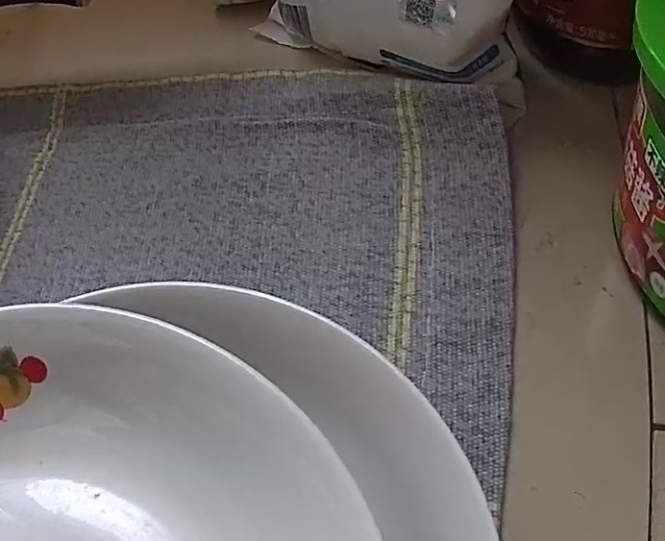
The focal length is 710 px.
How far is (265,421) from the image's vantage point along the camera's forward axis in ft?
0.455

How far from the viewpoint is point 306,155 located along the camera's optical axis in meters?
0.248

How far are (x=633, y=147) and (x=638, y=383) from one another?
0.212 feet

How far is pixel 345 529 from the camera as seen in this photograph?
12.3 centimetres

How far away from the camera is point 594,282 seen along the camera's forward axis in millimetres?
209

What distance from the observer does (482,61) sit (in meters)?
0.240

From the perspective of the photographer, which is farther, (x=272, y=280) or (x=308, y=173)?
(x=308, y=173)

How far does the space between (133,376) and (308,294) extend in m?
0.077

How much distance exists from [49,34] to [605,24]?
0.254 meters

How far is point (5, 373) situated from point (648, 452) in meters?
0.167

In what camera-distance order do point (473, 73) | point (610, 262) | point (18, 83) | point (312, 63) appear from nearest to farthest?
point (610, 262)
point (473, 73)
point (312, 63)
point (18, 83)

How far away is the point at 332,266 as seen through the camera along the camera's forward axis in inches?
8.65

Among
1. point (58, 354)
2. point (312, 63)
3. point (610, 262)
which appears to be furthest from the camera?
point (312, 63)

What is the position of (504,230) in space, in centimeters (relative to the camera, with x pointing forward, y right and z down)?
(21.7, 5.3, -1.4)

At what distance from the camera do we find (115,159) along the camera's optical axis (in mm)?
262

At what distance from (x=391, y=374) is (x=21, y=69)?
25.5cm

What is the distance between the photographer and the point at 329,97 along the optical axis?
255 millimetres

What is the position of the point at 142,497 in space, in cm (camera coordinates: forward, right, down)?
(14.6, -4.1, 4.9)

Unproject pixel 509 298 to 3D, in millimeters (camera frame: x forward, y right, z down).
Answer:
(205, 52, 7)

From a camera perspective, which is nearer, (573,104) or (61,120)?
(573,104)

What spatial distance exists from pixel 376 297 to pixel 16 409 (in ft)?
0.349

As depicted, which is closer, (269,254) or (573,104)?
(269,254)

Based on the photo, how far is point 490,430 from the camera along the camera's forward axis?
0.603 feet
